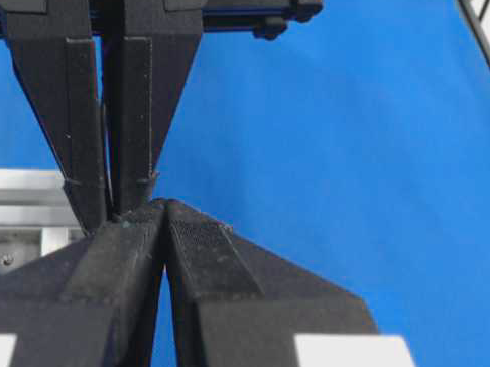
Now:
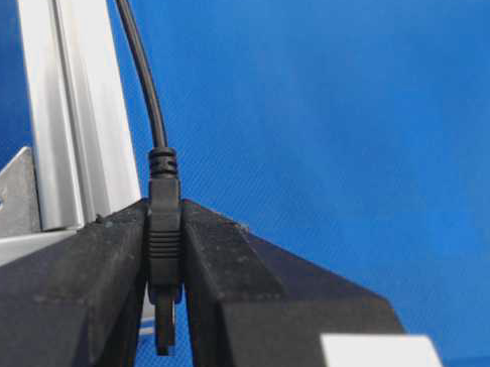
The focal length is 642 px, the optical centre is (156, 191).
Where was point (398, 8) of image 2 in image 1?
out of view
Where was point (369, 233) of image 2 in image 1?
out of view
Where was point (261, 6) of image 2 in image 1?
out of view
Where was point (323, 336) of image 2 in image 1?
on the gripper
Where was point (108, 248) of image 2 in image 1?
on the gripper
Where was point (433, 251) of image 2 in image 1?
out of view
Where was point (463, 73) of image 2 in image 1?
out of view
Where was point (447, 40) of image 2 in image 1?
out of view
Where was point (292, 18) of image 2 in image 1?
out of view
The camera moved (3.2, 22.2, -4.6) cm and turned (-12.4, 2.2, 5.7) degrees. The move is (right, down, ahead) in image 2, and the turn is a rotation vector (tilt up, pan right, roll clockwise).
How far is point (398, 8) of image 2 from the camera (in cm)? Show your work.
Same point in image 1: out of view, so can't triangulate
Estimated depth ≈ 27.8 cm
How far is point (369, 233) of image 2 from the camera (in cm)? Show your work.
Same point in image 1: out of view, so can't triangulate
Estimated depth ≈ 23.1 cm
